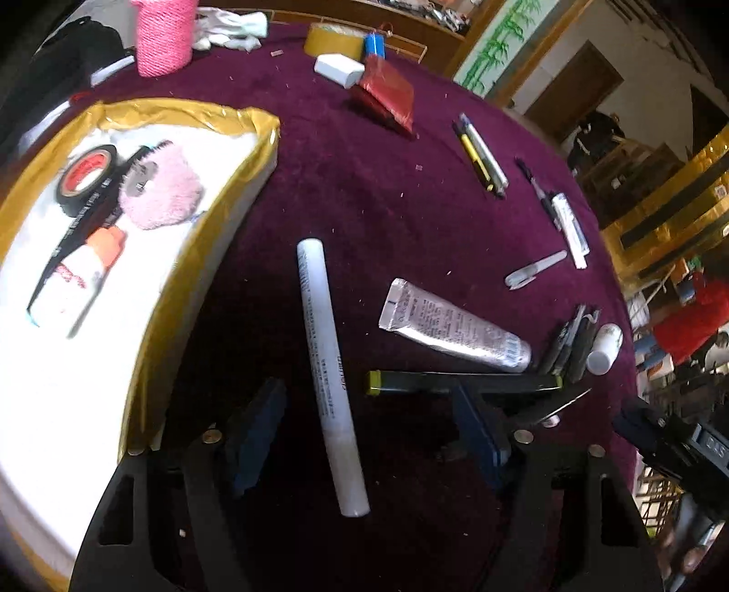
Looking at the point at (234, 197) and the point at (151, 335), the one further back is the point at (234, 197).
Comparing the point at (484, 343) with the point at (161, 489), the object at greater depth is the point at (484, 343).
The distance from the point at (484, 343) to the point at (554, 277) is 15.4 centimetres.
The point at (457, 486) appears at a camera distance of 13.2 centimetres.
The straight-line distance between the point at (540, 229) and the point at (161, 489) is 37.1 centimetres.
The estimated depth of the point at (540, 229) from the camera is 27.0 centimetres.
